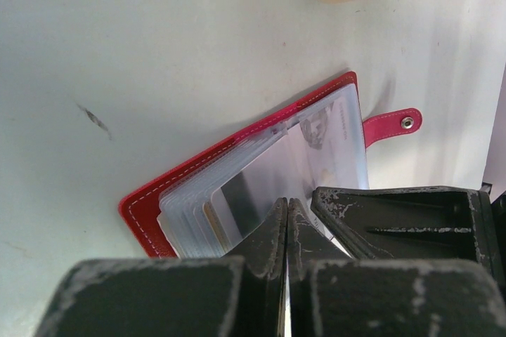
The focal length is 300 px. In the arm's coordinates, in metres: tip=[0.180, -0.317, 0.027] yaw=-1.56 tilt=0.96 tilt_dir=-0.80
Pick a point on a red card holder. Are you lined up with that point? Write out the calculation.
Red card holder: at (384, 126)
Spot straight below the gripper: (256, 194)
Offset right in the image ≈ 0.122 m
Offset up in the image ≈ 0.026 m
Image right, in the arm's axes = (cos(yaw), sin(yaw)) = (cos(-1.56), sin(-1.56)) = (0.011, -1.000)
Image up, in the arm's axes = (-sin(yaw), cos(yaw)) = (1.000, 0.011)
Move = offset right · image right + offset up · image up = 0.122 · (0.011, -1.000) + 0.026 · (1.000, 0.011) = (0.027, -0.122) m
Target = tip + move = (0.180, -0.317) + (0.027, -0.122) = (0.207, -0.439) m
Distance to move = √(0.027² + (-0.122)²) = 0.125 m
Lined up (within 0.02 m)? 0.125 ≥ 0.02, so no
